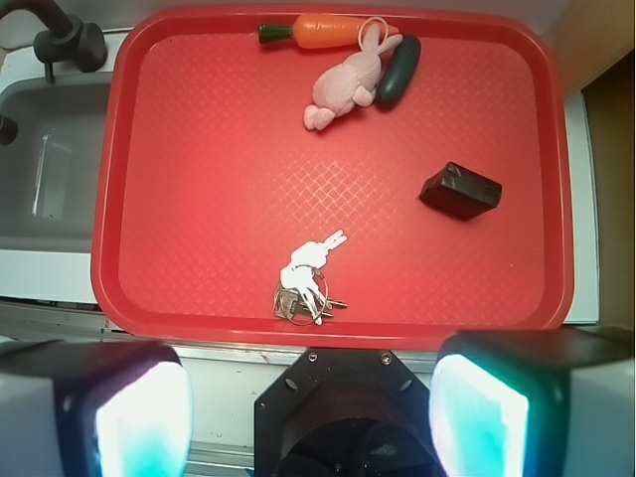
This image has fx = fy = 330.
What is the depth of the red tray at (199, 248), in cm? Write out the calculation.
Real size ≈ 45.6 cm
Edges: (101, 169), (569, 183)
Size in pixels = sqrt((569 - 101)^2 + (183 - 169)^2) = 468 px
Depth = focal length * real size / size in pixels = 330 * 45.6 / 468 = 32.2 cm
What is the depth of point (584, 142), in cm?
32.3
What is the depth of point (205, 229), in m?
0.314
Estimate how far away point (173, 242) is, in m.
0.312
